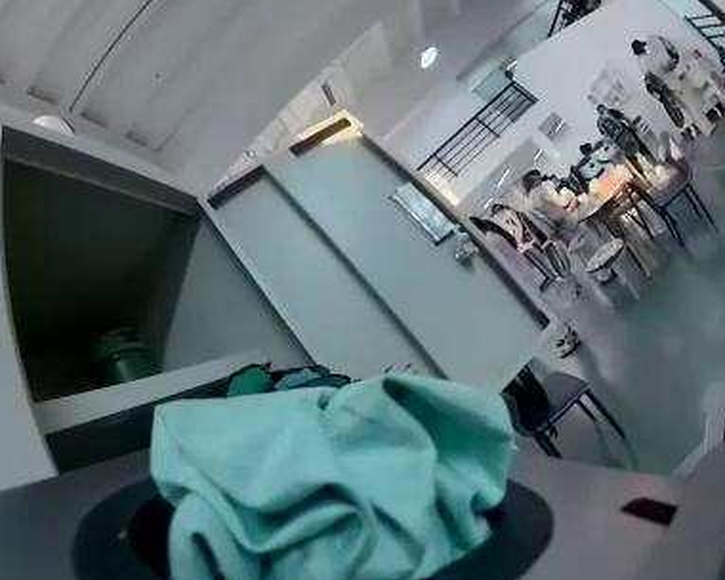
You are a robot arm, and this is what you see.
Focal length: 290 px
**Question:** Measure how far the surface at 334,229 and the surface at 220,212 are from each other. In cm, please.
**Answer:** 15.2cm.

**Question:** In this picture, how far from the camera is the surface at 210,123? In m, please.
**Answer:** 1.049m.

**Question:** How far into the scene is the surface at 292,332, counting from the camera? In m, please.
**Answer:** 0.303m.

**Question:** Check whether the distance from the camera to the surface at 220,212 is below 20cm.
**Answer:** No.

